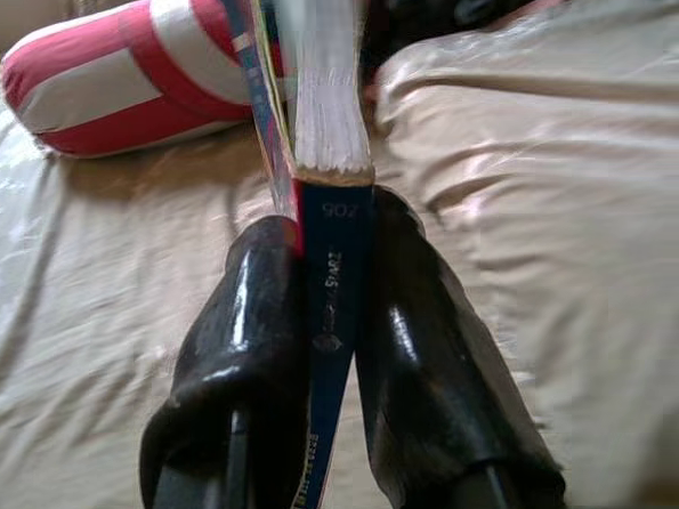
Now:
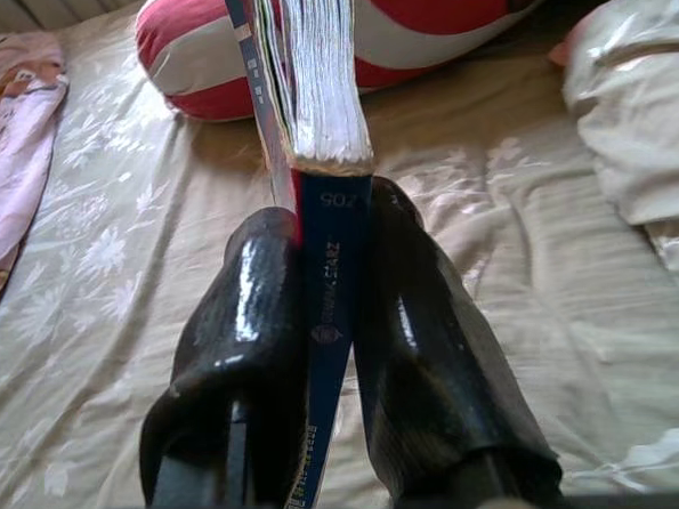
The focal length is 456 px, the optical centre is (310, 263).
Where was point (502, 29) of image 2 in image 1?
hidden
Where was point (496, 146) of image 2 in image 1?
hidden
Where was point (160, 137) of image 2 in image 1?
[31, 175]
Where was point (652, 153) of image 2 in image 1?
[428, 152]
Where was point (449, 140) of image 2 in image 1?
hidden
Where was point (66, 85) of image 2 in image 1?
out of view
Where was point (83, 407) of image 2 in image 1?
out of view
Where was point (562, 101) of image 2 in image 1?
[377, 125]
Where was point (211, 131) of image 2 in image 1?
[85, 167]
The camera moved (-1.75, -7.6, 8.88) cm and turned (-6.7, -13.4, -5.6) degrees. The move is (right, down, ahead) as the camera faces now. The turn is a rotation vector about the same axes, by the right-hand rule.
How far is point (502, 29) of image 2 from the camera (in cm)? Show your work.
In image 1: hidden, so can't triangulate
Estimated depth ≈ 57.8 cm
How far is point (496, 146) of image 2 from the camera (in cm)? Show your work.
In image 1: hidden, so can't triangulate
Estimated depth ≈ 53.3 cm
